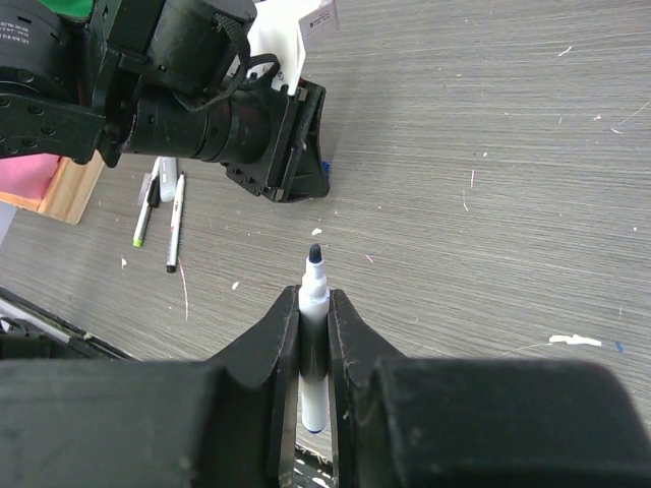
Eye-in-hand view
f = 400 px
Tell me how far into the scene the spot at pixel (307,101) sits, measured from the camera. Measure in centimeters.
approx. 31 centimeters
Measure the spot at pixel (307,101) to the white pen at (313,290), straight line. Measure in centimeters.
approx. 24 centimeters
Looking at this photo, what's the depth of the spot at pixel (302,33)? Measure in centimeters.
approx. 28 centimeters
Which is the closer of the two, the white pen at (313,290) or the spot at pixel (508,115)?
the white pen at (313,290)
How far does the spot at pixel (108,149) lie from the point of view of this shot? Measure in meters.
approx. 0.26 meters
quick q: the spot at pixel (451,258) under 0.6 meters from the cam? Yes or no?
yes
